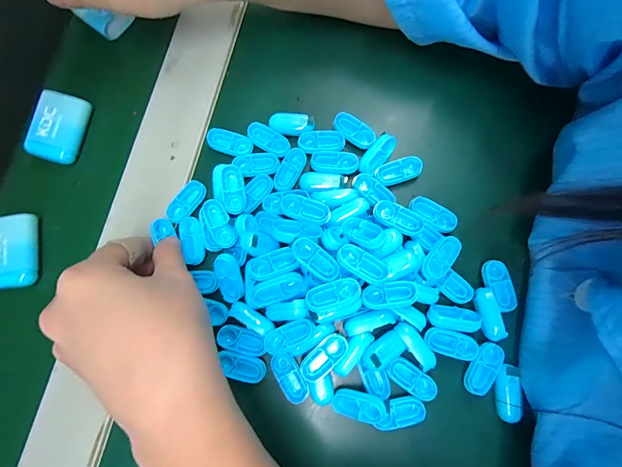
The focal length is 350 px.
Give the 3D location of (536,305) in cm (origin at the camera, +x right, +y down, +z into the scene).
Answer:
(14.5, 4.6, 22.2)

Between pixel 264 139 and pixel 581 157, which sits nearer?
pixel 581 157

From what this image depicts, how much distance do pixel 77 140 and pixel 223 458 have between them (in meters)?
0.254

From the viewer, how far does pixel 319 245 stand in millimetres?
222

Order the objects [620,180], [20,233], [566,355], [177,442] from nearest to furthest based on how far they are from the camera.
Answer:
[177,442], [620,180], [566,355], [20,233]

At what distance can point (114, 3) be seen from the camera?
22.9cm

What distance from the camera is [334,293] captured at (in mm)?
213

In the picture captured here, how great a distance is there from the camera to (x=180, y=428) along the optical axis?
14.8 centimetres

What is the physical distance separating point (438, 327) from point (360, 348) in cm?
5.3

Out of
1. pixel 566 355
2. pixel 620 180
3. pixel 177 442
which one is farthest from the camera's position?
pixel 566 355

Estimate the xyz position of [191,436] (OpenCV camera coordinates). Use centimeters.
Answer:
(-5.1, 8.6, 14.7)

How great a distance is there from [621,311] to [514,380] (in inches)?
3.05

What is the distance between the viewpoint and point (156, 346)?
159mm

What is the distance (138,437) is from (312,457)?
0.133 metres

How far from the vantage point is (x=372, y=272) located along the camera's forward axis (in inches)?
8.42

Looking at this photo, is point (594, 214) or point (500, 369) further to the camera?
point (500, 369)

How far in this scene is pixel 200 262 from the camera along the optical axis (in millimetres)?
240

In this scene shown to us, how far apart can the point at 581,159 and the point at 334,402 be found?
19.9 cm

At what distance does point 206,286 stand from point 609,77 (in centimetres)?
27.7

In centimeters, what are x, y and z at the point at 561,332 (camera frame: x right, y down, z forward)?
(14.9, 5.9, 20.6)

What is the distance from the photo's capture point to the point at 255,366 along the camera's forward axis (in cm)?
22.6

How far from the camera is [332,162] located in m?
0.252

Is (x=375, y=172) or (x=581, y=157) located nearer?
(x=581, y=157)
